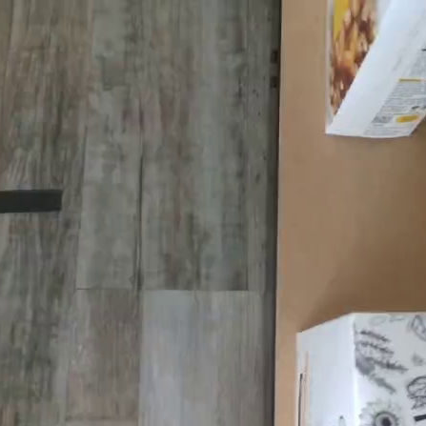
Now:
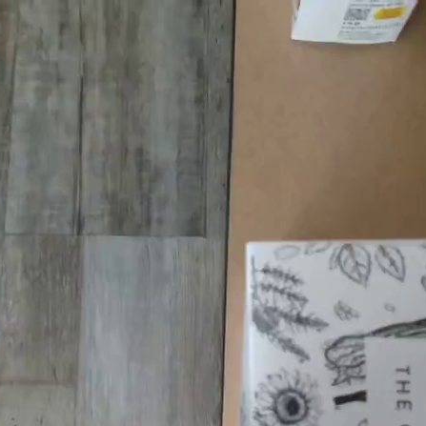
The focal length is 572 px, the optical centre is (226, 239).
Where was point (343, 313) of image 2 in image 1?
[417, 361]
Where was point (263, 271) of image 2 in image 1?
[361, 333]
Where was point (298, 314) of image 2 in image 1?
[387, 362]
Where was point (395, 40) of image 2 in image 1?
[409, 134]
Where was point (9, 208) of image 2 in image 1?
[79, 266]
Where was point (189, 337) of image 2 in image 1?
[234, 378]
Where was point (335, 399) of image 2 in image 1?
[415, 418]
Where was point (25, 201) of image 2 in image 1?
[92, 260]
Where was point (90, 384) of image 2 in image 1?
[149, 419]
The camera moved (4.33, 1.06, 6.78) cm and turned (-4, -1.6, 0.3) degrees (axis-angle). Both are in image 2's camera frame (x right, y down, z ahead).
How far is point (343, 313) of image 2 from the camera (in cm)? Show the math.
Same point in image 1: (417, 361)
Lens distortion: small
Without the rotation = (417, 361) rotated by (4, 1.6, -0.3) degrees = (433, 320)
Parallax in x = 433 − 343 = 90 px
Pixels from centre = 433 − 226 = 207 px
Depth = (focal length × move right − pixels from centre × move ahead) ÷ parallax = (572 × 4.33 − 207 × 6.78) ÷ 90 = (2476.76 − 1403.46) ÷ 90 = 1073.3 ÷ 90 = 11.9 cm
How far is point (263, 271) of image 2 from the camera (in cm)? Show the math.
Same point in image 1: (361, 333)
Lens distortion: small
Without the rotation = (361, 333) rotated by (4, 1.6, -0.3) degrees = (377, 292)
Parallax in x = 377 − 263 = 114 px
Pixels from centre = 377 − 226 = 151 px
Depth = (focal length × move right − pixels from centre × move ahead) ÷ parallax = (572 × 4.33 − 151 × 6.78) ÷ 114 = (2476.76 − 1023.78) ÷ 114 = 1452.98 ÷ 114 = 12.7 cm
